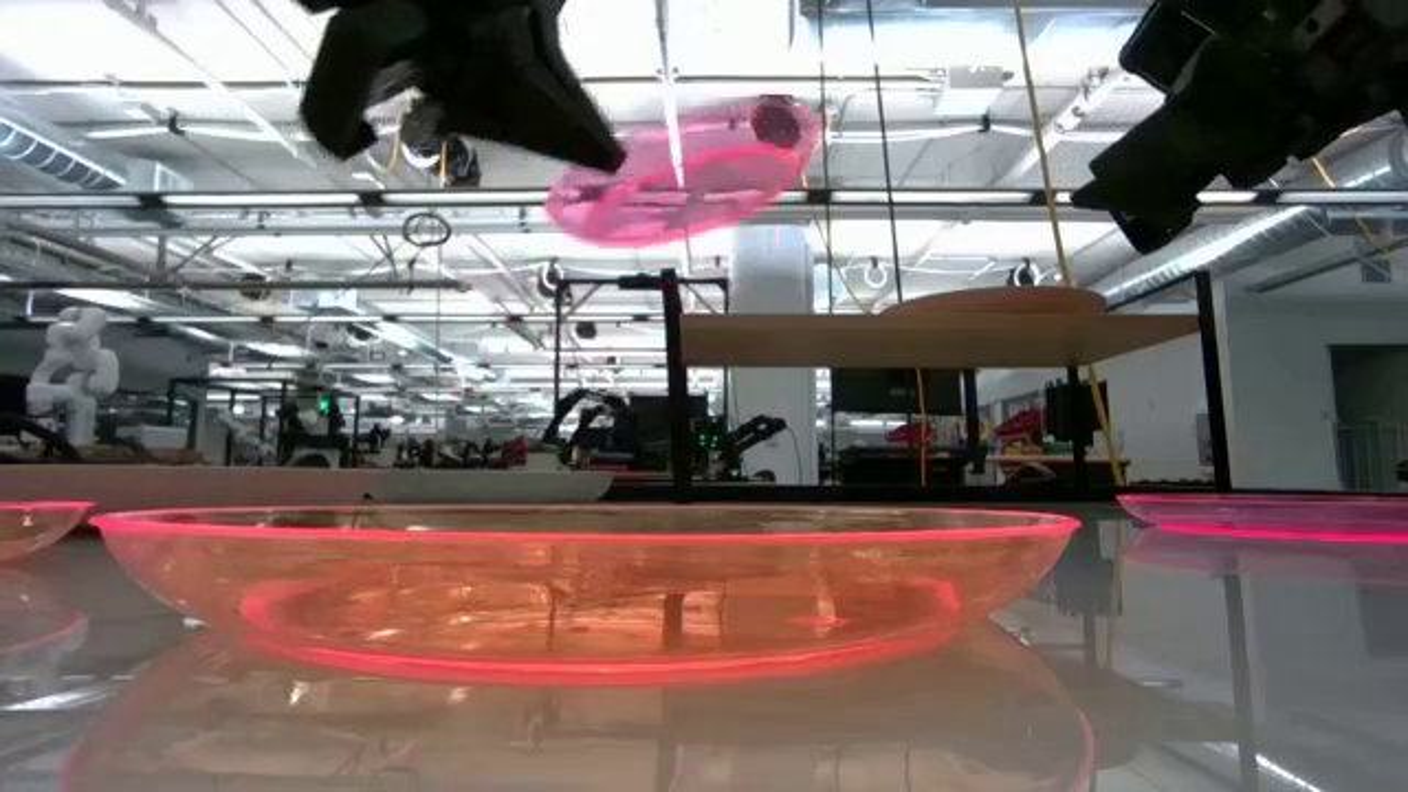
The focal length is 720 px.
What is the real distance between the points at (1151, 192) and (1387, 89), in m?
0.119
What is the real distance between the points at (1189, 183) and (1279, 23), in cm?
8.5
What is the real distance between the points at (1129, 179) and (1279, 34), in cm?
9.4
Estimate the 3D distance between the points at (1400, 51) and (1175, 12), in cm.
10.6
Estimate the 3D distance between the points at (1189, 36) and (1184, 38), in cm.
0.3
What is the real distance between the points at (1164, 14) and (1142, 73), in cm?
3.7
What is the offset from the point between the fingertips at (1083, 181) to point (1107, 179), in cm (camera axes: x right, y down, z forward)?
2.1, -0.6, 1.5
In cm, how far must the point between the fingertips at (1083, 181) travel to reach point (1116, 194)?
2.7
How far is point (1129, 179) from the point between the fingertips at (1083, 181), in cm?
3.9
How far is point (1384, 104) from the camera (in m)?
0.377
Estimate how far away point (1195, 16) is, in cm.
38.1
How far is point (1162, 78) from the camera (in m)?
0.418
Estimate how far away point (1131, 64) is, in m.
0.426
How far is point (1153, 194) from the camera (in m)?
0.391
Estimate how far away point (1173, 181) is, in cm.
39.6
